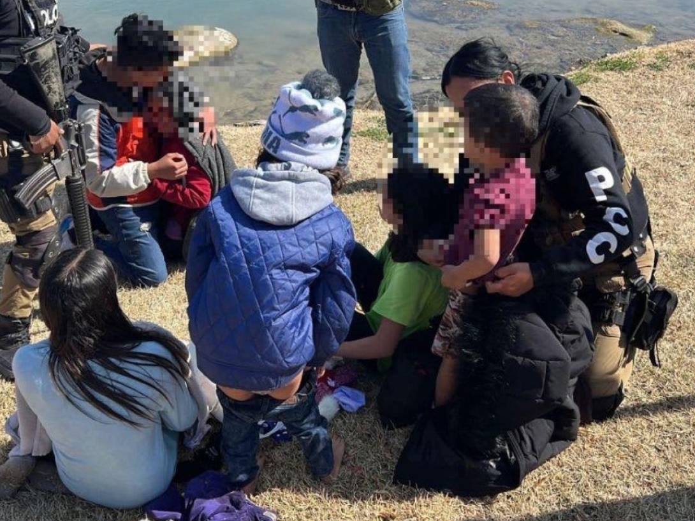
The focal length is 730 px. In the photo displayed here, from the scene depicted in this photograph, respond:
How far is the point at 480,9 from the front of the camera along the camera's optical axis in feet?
46.8

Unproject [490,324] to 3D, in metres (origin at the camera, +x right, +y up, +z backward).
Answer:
(0.47, -0.21, -2.40)

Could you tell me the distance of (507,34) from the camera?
1249cm

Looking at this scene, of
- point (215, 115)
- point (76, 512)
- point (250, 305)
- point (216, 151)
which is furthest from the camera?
point (216, 151)

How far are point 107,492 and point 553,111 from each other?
1.96 m

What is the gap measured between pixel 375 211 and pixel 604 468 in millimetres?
2414

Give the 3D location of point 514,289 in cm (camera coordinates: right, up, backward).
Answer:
(53, -9, -233)

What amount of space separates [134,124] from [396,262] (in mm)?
1700

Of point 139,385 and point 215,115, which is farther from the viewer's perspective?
point 215,115

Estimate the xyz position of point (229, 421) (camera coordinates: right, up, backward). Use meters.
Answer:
(-0.39, -0.54, -2.42)

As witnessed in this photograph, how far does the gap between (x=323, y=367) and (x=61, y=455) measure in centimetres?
103

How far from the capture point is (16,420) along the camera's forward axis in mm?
2652

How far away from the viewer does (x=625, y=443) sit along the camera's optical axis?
275 cm

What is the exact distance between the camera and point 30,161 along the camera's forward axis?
3.04 meters

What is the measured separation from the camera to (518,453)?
254 centimetres

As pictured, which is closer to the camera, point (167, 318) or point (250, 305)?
point (250, 305)

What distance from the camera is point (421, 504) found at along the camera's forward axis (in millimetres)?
2521

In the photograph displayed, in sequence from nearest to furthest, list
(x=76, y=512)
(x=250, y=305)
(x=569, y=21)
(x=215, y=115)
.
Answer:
(x=250, y=305)
(x=76, y=512)
(x=215, y=115)
(x=569, y=21)

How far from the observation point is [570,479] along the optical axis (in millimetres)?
2600

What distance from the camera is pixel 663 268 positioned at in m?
3.84

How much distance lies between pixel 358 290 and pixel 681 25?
40.7ft

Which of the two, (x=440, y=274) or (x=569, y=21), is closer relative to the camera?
(x=440, y=274)

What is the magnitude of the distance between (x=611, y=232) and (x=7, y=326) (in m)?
2.57
